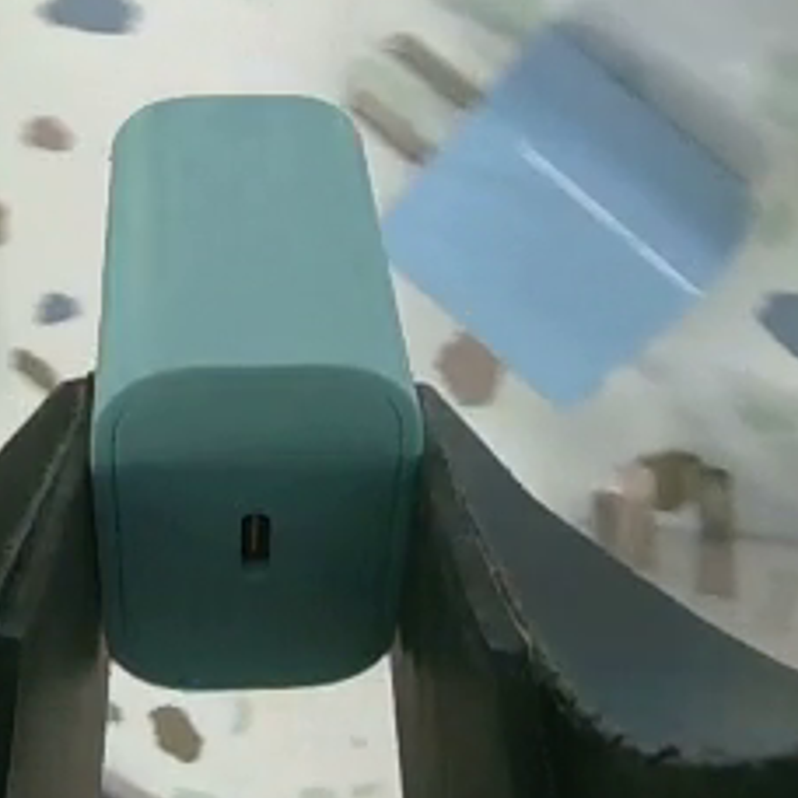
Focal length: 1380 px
Operator: Leaving out the nearer of the blue plug at (572, 222) and the teal plug at (253, 386) to the camera, is the teal plug at (253, 386) the one left?
Robot: no
Operator: With pixel columns counted from the left edge, is the centre column minus the teal plug at (253, 386)'s column positive or negative?
Robot: positive
Operator: If a line-scan sensor read this frame column by column starting from the left edge, which would it capture first, the blue plug at (572, 222) or the teal plug at (253, 386)?
Robot: the teal plug
Operator: Suppose the gripper picks items starting from the bottom of the frame and working up. Which of the teal plug at (253, 386) or the blue plug at (572, 222) does it pick second?
Robot: the blue plug
